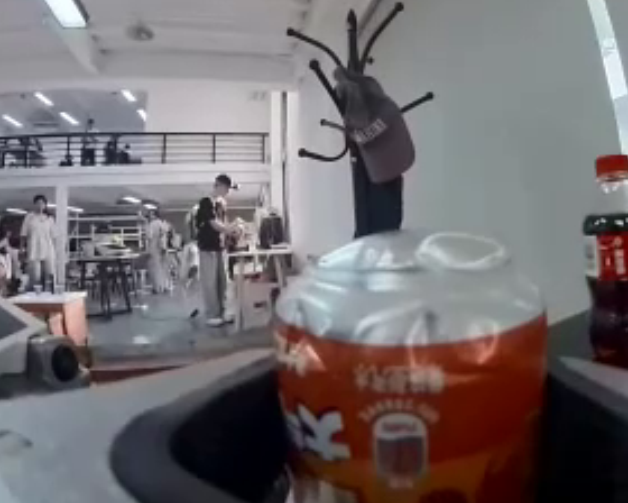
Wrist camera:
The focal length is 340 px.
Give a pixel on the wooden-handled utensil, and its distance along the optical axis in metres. I can't see the wooden-handled utensil here.
